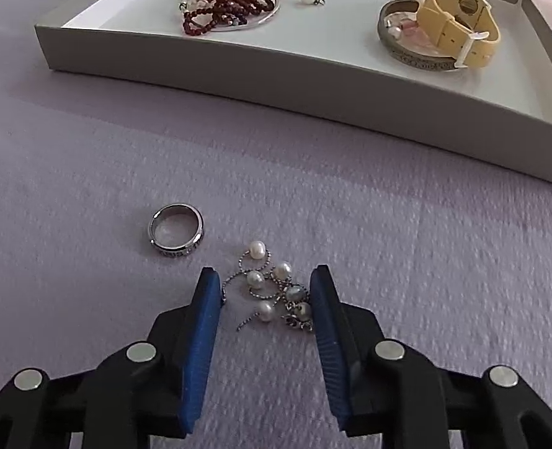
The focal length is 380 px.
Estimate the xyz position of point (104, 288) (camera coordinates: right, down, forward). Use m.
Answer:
(-0.063, 0.025, 0.130)

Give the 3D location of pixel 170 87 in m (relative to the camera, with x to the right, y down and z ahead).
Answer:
(-0.058, -0.073, 0.193)

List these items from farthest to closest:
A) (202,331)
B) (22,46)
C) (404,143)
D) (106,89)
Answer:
(22,46), (106,89), (404,143), (202,331)

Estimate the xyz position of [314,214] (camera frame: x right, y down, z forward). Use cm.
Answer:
(1.5, -0.4, 15.0)

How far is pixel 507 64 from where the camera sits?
0.22m

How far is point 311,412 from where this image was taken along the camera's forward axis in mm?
109

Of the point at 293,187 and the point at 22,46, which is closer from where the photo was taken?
the point at 293,187

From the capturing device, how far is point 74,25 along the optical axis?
0.21 m

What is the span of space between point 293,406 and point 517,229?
11.9 cm

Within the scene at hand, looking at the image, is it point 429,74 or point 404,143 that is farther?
point 429,74

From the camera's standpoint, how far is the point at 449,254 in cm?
14.0

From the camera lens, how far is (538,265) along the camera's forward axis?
135 millimetres

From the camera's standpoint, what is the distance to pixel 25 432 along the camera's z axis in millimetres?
48

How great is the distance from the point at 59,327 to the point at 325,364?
0.312 ft

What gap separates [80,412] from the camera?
0.06m

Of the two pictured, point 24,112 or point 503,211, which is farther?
point 24,112

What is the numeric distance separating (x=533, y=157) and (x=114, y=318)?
0.626 ft

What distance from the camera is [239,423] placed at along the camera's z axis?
10.7 cm

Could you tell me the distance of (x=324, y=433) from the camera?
0.10m

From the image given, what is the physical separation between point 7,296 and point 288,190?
0.12 m

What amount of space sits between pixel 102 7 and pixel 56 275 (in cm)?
21.0

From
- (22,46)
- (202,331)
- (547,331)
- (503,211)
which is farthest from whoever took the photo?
(22,46)

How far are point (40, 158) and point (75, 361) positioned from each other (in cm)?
10.8
